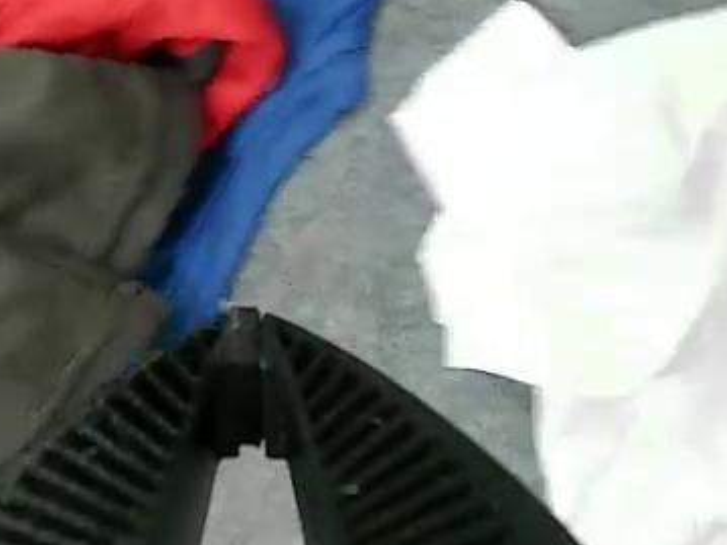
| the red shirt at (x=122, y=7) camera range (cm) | 27 |
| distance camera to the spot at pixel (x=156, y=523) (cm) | 9 |
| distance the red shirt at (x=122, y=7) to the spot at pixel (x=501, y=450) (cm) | 18 |
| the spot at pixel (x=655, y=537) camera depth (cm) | 30 |
